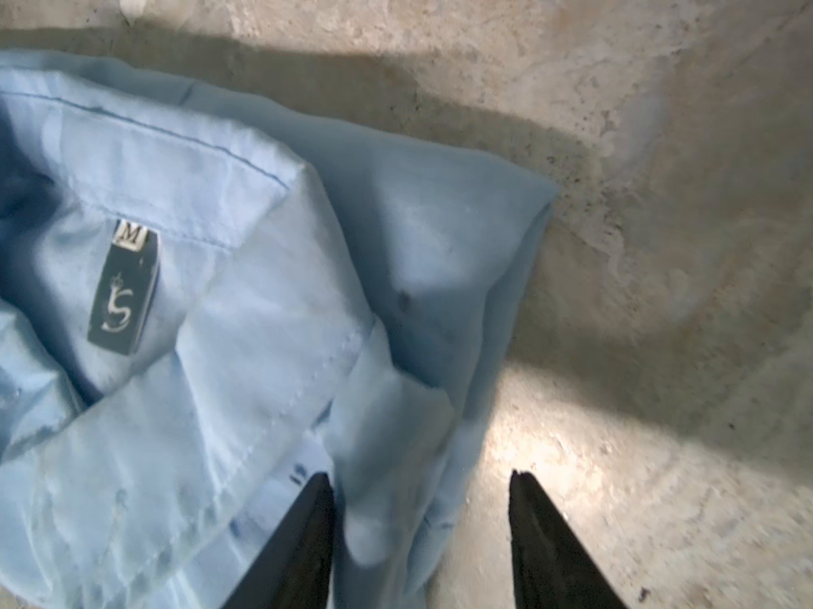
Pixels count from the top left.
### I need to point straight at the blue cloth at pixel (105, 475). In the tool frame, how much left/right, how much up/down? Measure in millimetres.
98 mm left, 30 mm down

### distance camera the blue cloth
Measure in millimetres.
Around 132 mm

